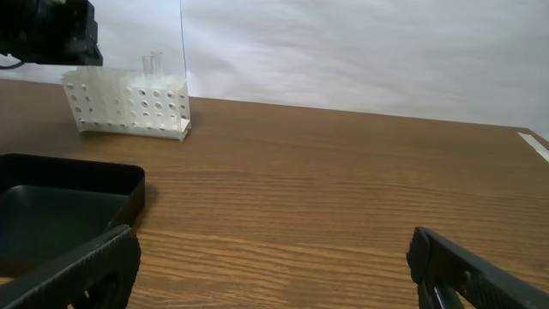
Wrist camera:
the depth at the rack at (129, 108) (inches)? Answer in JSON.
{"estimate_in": 17.5}
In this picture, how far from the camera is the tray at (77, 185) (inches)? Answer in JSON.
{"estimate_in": 13.5}
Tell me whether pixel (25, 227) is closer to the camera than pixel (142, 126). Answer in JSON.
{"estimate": true}
